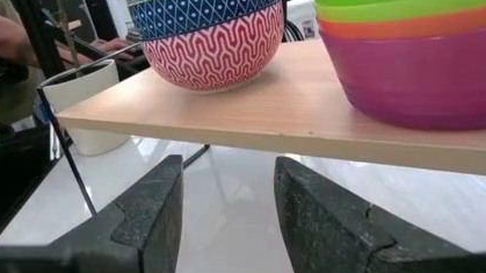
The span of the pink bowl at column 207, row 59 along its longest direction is 105 millimetres.
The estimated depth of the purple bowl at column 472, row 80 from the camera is 156 millimetres.
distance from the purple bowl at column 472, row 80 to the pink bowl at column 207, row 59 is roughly 164 millimetres
